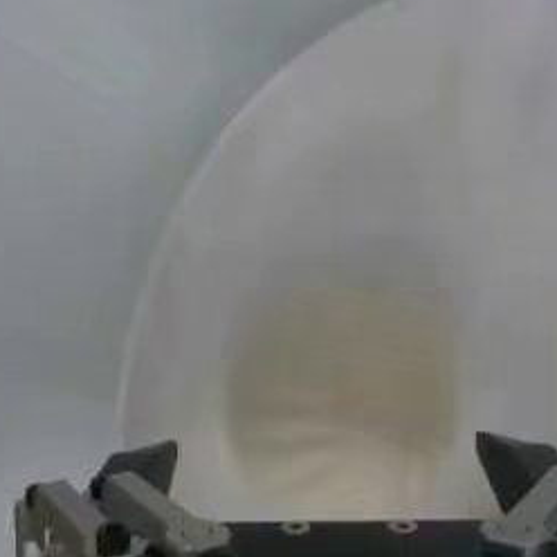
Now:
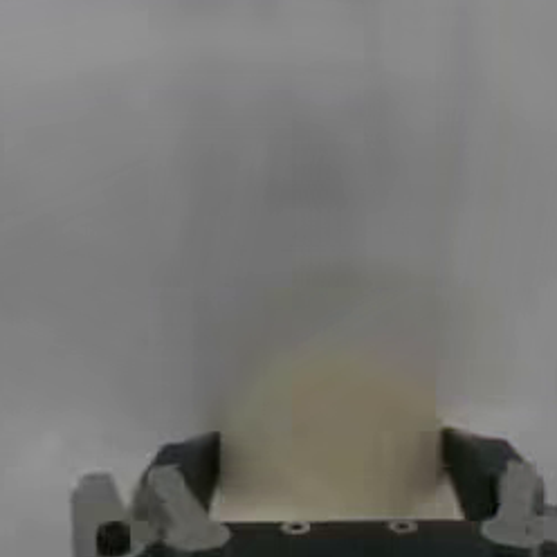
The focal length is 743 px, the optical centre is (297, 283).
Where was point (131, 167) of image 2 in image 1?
[450, 333]
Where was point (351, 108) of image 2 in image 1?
out of view
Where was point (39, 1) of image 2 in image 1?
[407, 198]
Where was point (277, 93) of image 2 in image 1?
out of view
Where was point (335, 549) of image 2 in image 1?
on the gripper
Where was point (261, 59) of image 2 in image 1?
out of view
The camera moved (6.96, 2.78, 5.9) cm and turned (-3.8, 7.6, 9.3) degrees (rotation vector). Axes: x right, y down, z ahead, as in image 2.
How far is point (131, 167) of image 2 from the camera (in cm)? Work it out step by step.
In image 1: (450, 333)
Lens distortion: small
Without the rotation = (450, 333) rotated by (3.8, -7.6, -9.3) degrees = (352, 266)
Parallax in x = 352 - 131 = 221 px
Pixels from centre = 352 - 297 = 55 px
Depth = (focal length * move right - pixels from centre * move ahead) / parallax = (743 * 6.96 - 55 * 5.9) / 221 = (5171.28 - 324.5) / 221 = 4846.78 / 221 = 21.9 cm
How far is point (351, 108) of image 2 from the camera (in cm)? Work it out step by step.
In image 1: out of view, so can't triangulate
Depth by eye ≈ 23.7 cm
